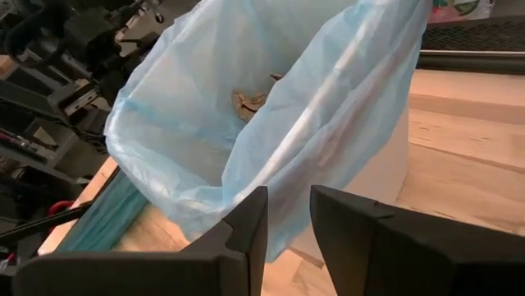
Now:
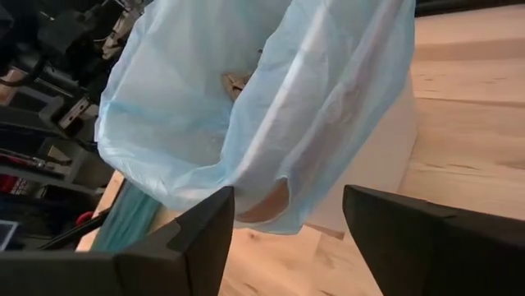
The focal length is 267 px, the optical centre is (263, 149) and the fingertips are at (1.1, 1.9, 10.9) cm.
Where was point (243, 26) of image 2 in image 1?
[261, 50]
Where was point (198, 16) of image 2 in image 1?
[222, 35]
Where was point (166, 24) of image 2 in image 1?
[193, 36]
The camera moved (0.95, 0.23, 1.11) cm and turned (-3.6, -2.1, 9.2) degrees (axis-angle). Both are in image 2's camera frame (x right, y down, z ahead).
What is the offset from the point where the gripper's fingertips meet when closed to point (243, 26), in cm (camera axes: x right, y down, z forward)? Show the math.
Match in image 1: (261, 50)
Lens distortion: small
With the camera's turn undone = (261, 50) rotated by (3.6, 2.1, -9.2) degrees = (253, 31)
Shift in x = 253 - 243 = 10 px
Pixels from centre = 253 - 263 = -10 px
Depth = (focal length * move right - pixels from centre * move ahead) / shift = (267 * 0.95 - (-10) * 1.11) / 10 = (253.65 - (-11.1)) / 10 = 264.75 / 10 = 26.5 cm
Right of the camera = (x - centre x) * depth / focal length = (243 - 263) * 26.5 / 267 = -2.0 cm
Down from the camera = (y - centre y) * depth / focal length = (26 - 149) * 26.5 / 267 = -12.2 cm
Offset = (right, down, depth) - fingertips = (-2.0, -12.2, 26.5) - (1.1, 1.9, 10.9) = (-3.1, -14.1, 15.6) cm
Is that point where the fingertips would close? no
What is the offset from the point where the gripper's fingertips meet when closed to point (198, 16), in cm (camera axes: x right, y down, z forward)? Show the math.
Match in image 1: (222, 35)
Lens distortion: small
With the camera's turn undone = (222, 35) rotated by (3.6, 2.1, -9.2) degrees = (211, 23)
Shift in x = 211 - 198 = 13 px
Pixels from centre = 211 - 263 = -52 px
Depth = (focal length * move right - pixels from centre * move ahead) / shift = (267 * 0.95 - (-52) * 1.11) / 13 = (253.65 - (-57.72)) / 13 = 311.37 / 13 = 24.0 cm
Right of the camera ~ -6.0 cm
Down from the camera ~ -12.0 cm
Offset = (right, down, depth) - fingertips = (-6.0, -12.0, 24.0) - (1.1, 1.9, 10.9) = (-7.1, -13.9, 13.1) cm
Is that point where the fingertips would close? no
